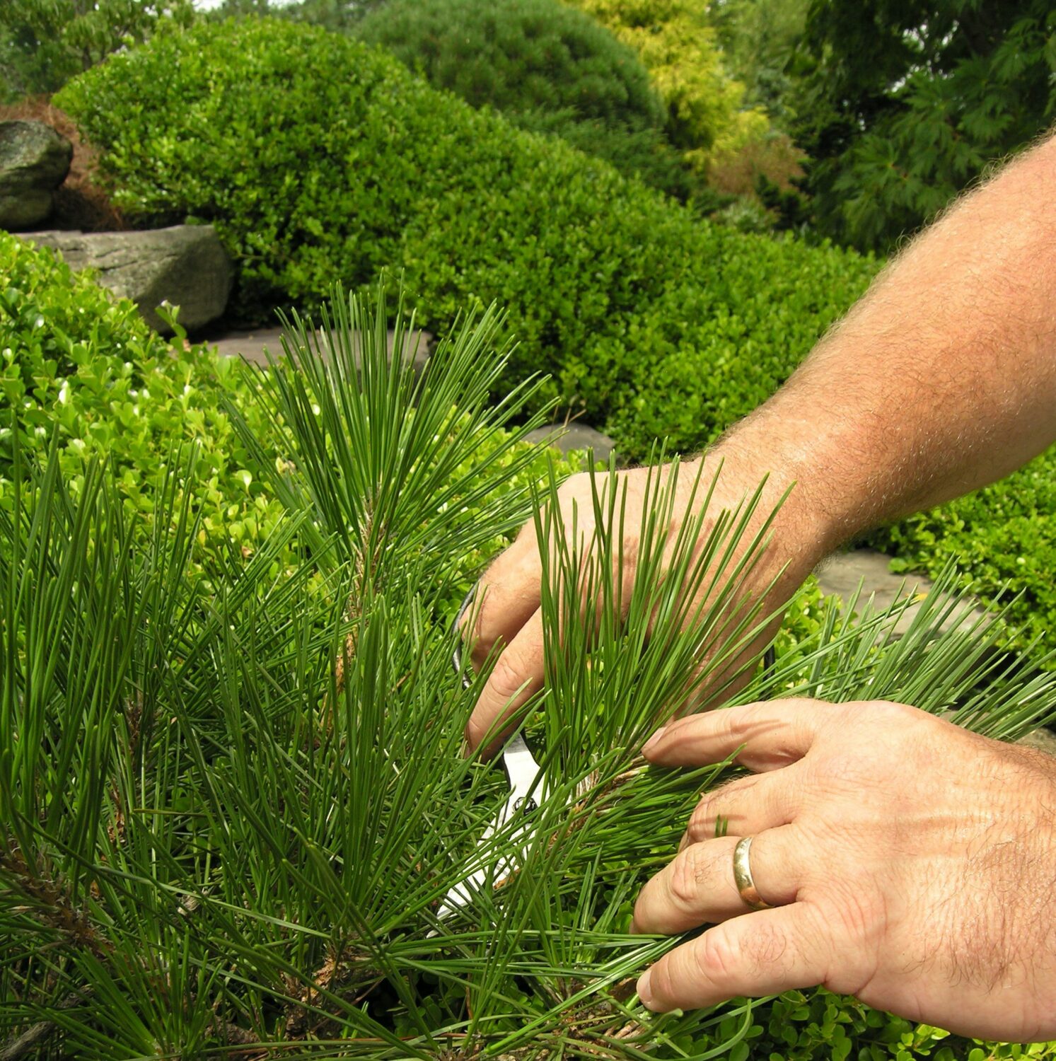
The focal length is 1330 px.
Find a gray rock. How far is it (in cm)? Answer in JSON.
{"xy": [154, 267], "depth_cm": 323.1}
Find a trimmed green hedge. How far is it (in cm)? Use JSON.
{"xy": [457, 224], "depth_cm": 321.4}
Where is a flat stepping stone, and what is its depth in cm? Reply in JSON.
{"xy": [273, 345], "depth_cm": 334.9}
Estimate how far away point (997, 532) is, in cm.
240.2
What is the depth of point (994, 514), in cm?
251.9
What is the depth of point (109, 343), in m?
1.94
